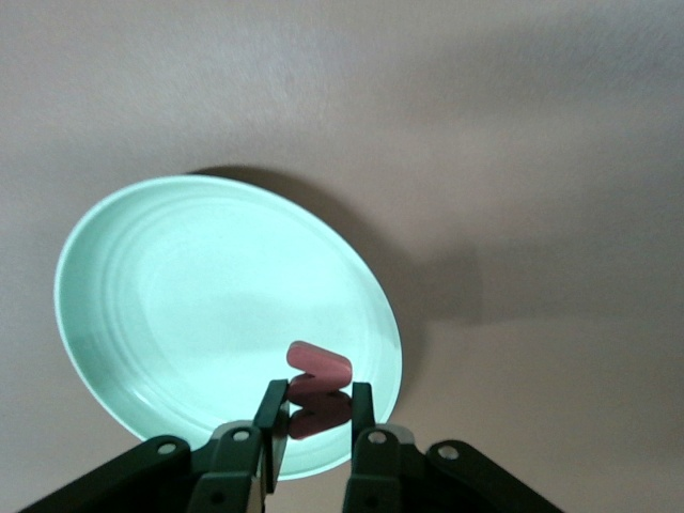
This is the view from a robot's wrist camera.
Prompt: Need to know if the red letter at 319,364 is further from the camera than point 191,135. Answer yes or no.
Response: no

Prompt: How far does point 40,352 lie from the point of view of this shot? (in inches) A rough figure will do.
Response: 11 in

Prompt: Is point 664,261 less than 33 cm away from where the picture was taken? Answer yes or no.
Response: yes

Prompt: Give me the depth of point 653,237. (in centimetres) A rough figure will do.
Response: 20 cm

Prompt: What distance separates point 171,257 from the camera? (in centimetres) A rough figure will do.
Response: 24 cm

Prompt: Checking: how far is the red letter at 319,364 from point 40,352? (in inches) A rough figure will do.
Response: 10 in

